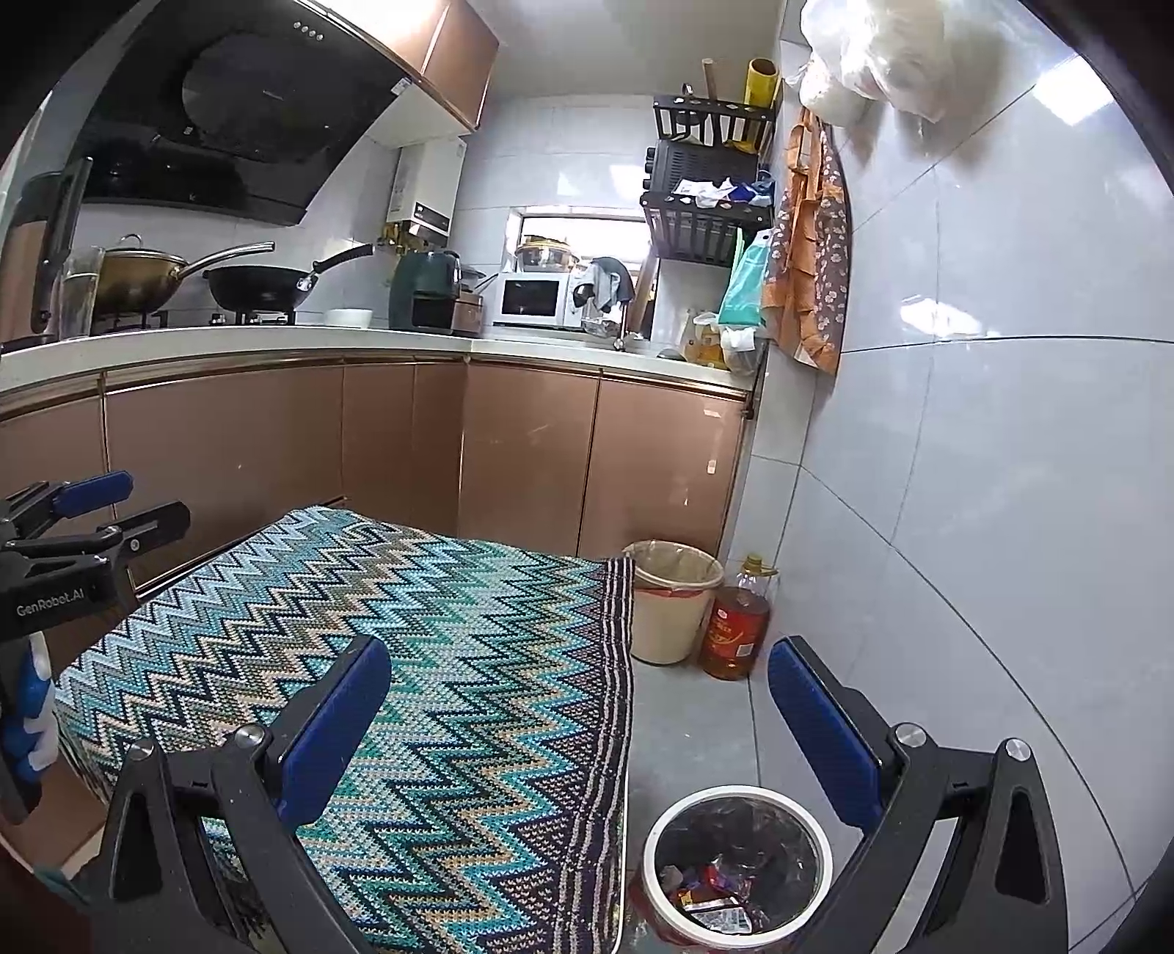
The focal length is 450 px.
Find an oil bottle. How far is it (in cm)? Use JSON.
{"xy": [737, 618], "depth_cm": 110.4}
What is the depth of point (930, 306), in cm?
44.8
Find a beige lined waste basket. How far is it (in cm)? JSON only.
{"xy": [672, 599], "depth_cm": 110.4}
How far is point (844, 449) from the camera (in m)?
0.78
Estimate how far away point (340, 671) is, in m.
0.09
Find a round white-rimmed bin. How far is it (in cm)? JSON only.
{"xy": [737, 870], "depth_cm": 47.2}
